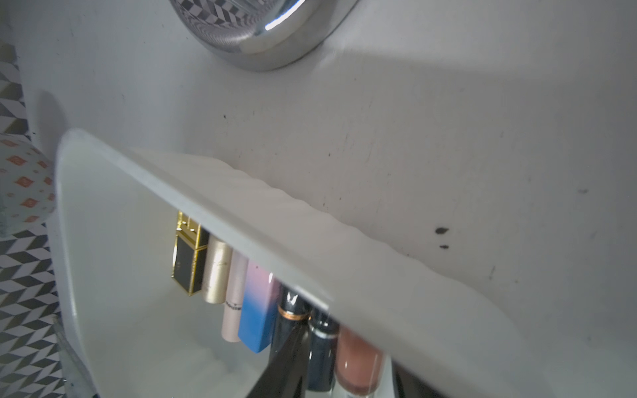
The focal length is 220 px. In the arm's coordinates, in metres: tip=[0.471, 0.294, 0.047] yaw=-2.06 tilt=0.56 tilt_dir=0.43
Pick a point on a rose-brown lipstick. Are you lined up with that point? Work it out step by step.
Rose-brown lipstick: pixel (357, 361)
Going straight down, the gripper lands at: (362, 300)
Offset right in the image ~ 0.006 m, after correcting for the viewing angle (in raw pixels, the point is left of the landing spot)
Offset up in the image ~ -0.014 m
Image right, in the arm's axes = (cos(yaw), sin(yaw)) = (cos(-2.06), sin(-2.06)) = (-0.470, -0.883)
Image up, in the arm's axes = (-sin(yaw), cos(yaw)) = (0.883, -0.470)
Move = offset right * image right + offset up * image up = 0.006 * (-0.470, -0.883) + (-0.014) * (0.883, -0.470) = (-0.015, 0.001) m
Goal = tip + move = (0.471, 0.294) + (-0.015, 0.001) = (0.456, 0.295) m
Length of the move = sqrt((-0.015)**2 + 0.001**2) = 0.015 m
Lined up (within 0.02 m)? 0.015 < 0.02, so yes
